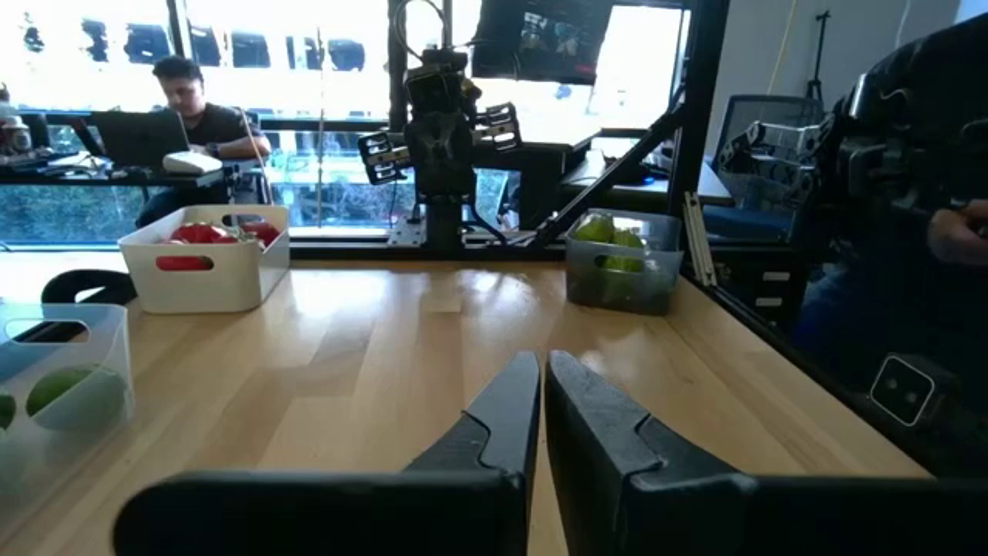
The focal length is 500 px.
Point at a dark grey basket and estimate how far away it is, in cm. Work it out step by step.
Position in the image: (633, 292)
Edge pixels: (566, 255), (678, 267)
Span in the image = sqrt((678 - 566)^2 + (267 - 255)^2) = 113 px
Real span ≈ 13.0 cm
Distance = focal length * real span / span in the image = 500 * 13.0 / 113 = 57.5 cm
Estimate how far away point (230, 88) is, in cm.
323.0
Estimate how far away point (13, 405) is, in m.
0.35
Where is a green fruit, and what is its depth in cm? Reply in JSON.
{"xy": [595, 230], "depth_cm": 65.8}
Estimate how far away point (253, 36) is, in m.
3.15
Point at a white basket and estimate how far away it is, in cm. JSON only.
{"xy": [227, 288], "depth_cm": 55.6}
